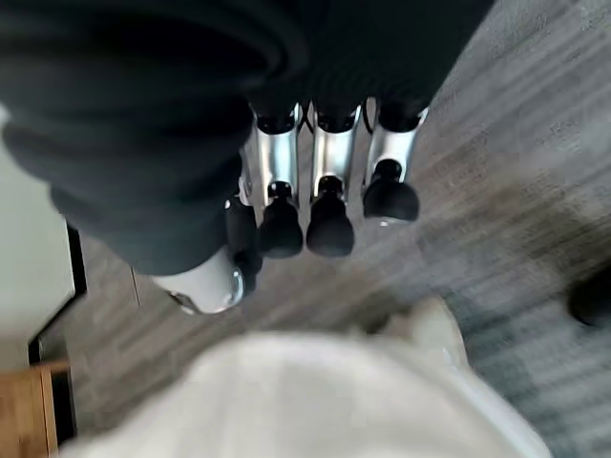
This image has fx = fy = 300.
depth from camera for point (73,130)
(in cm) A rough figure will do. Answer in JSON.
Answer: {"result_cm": 5}
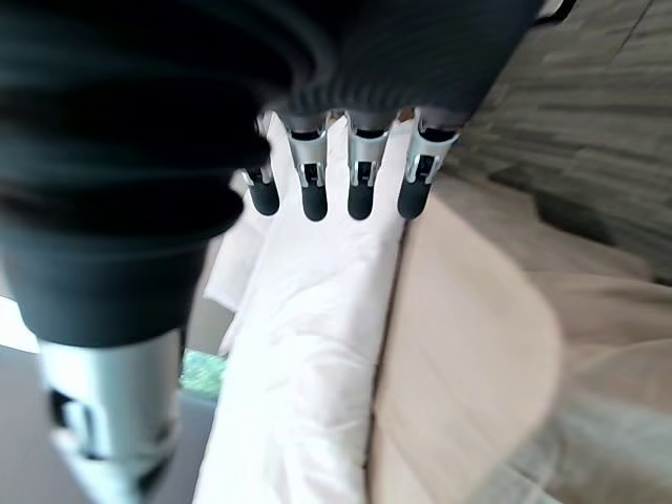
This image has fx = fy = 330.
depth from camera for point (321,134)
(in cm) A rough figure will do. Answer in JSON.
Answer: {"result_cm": 14}
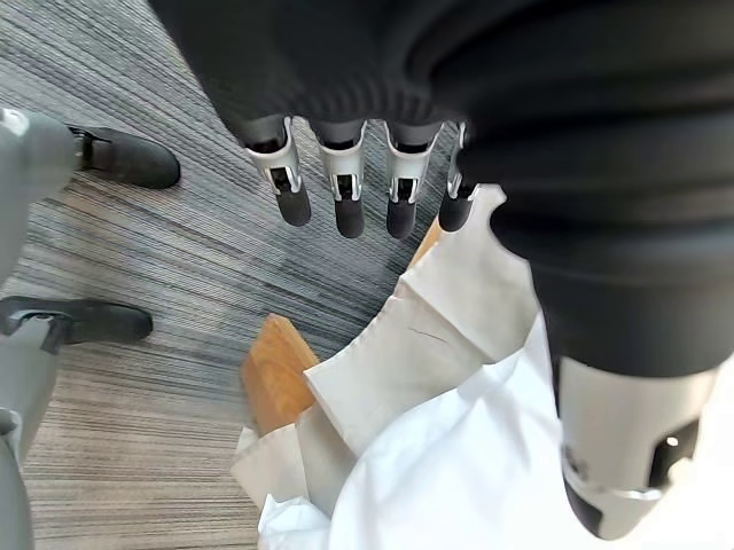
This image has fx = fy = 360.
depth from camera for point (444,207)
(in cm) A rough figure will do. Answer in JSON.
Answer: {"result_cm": 14}
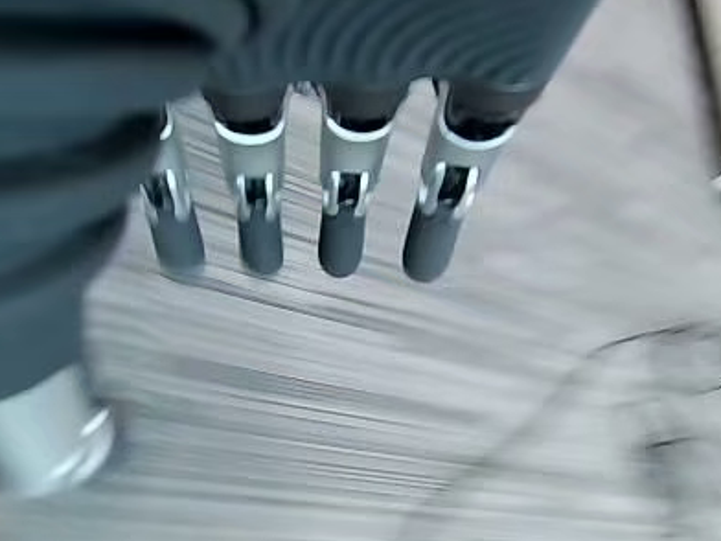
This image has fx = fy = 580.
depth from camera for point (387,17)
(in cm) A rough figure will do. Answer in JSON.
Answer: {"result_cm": 7}
